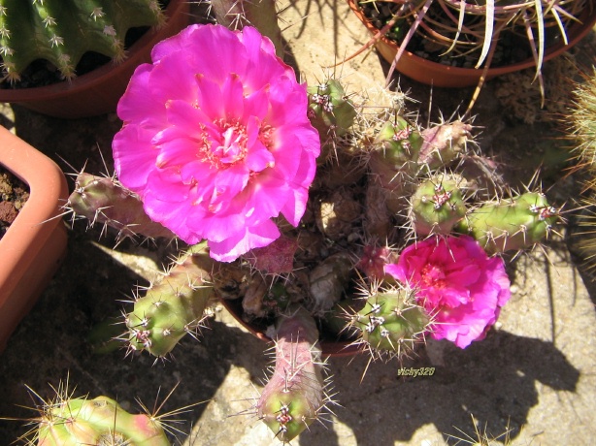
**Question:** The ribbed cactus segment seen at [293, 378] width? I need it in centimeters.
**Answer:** It measures about 2.2 cm.

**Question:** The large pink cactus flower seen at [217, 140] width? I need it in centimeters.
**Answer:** It measures about 9.0 cm.

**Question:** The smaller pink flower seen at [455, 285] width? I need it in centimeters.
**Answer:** It measures about 5.1 cm.

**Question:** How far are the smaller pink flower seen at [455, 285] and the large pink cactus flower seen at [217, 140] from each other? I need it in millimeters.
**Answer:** Just about 132 mm.

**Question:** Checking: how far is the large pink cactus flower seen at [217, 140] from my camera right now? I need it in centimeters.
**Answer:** 34.7 cm, roughly.

